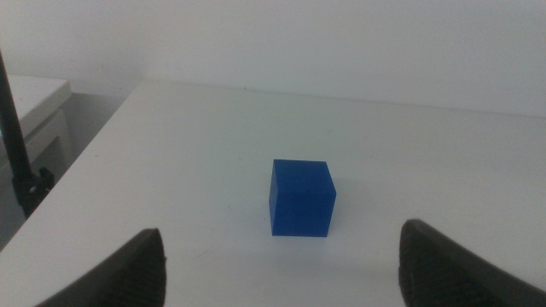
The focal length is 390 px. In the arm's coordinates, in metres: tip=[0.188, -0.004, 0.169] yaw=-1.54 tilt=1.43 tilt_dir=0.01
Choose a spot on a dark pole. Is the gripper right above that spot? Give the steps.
Dark pole: pixel (32, 186)
Where the gripper would land: below the image
Error right in the image ≈ -0.269 m
Error up in the image ≈ 0.297 m
Image right, in the arm's axes = (cos(yaw), sin(yaw)) = (cos(-1.54), sin(-1.54)) = (0.031, -1.000)
Image up, in the arm's axes = (-sin(yaw), cos(yaw)) = (1.000, 0.031)
Move = error right × image right + error up × image up = -0.269 × (0.031, -1.000) + 0.297 × (1.000, 0.031) = (0.289, 0.278) m
Target = tip + move = (0.188, -0.004) + (0.289, 0.278) = (0.477, 0.274) m
Length of the move = √(0.289² + 0.278²) = 0.401 m
Lined up (within 0.02 m)? 0.401 ≥ 0.02, so no
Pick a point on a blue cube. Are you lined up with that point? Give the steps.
Blue cube: pixel (302, 194)
Where the gripper would land: below the image
Error right in the image ≈ 0.030 m
Error up in the image ≈ 0.168 m
Image right, in the arm's axes = (cos(yaw), sin(yaw)) = (cos(-1.54), sin(-1.54)) = (0.031, -1.000)
Image up, in the arm's axes = (-sin(yaw), cos(yaw)) = (1.000, 0.031)
Move = error right × image right + error up × image up = 0.030 × (0.031, -1.000) + 0.168 × (1.000, 0.031) = (0.169, -0.025) m
Target = tip + move = (0.188, -0.004) + (0.169, -0.025) = (0.357, -0.029) m
Length of the move = √(0.169² + (-0.025)²) = 0.171 m
Lined up (within 0.02 m)? 0.171 ≥ 0.02, so no
